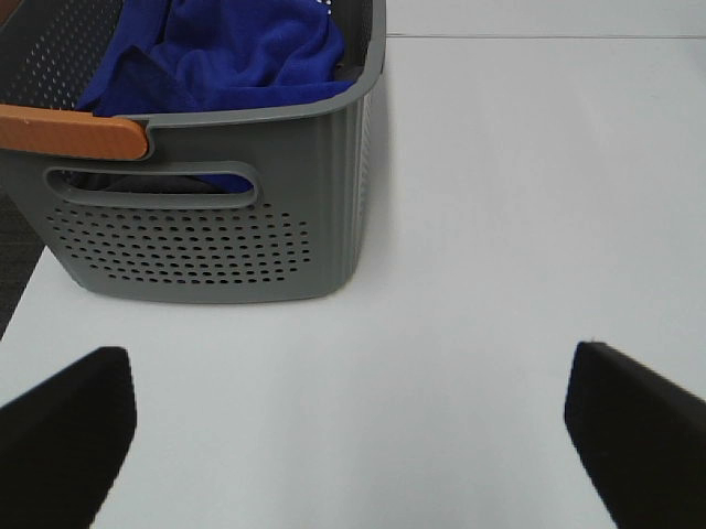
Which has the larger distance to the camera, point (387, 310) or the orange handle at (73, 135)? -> point (387, 310)
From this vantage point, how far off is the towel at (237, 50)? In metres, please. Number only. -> 0.521
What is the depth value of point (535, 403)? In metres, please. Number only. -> 0.377
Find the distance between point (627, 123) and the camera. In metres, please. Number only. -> 0.577
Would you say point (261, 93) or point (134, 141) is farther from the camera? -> point (261, 93)
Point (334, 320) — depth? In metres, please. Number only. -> 0.422
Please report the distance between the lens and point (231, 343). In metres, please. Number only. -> 0.409
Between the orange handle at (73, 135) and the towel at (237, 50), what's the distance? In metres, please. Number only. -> 0.277
